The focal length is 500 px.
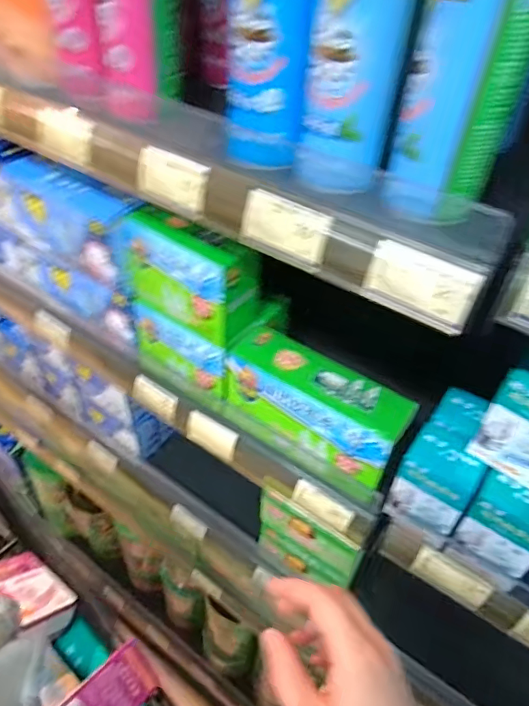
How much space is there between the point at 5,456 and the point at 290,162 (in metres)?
1.26

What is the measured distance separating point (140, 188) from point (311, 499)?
0.36 m

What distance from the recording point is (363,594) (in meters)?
1.61

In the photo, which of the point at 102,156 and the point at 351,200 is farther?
the point at 102,156

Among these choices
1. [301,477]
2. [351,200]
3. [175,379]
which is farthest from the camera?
[175,379]

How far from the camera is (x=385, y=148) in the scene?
32.8 centimetres

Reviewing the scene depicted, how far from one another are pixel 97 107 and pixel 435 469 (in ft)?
1.42

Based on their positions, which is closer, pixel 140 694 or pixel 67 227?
pixel 140 694

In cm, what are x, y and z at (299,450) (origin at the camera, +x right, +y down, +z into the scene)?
(3.7, 10.2, 52.4)

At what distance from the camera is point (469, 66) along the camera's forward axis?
264 mm

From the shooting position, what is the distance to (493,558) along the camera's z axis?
1.438 ft

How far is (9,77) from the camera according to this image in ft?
1.60

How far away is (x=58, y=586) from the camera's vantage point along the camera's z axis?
2.002ft

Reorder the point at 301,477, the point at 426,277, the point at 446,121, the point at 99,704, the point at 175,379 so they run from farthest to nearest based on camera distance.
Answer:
the point at 175,379 → the point at 301,477 → the point at 99,704 → the point at 426,277 → the point at 446,121

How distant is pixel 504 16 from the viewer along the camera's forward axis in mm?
245

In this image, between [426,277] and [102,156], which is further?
[102,156]

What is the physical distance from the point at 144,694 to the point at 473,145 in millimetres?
516

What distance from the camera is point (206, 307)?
0.50 metres

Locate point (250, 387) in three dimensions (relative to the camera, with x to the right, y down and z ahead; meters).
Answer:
(-0.014, 0.037, 0.522)

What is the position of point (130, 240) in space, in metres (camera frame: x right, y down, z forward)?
(-0.140, -0.118, 0.522)

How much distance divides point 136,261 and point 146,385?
173 millimetres

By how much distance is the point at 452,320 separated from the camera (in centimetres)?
31.2

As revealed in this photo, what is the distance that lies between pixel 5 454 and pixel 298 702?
1244mm
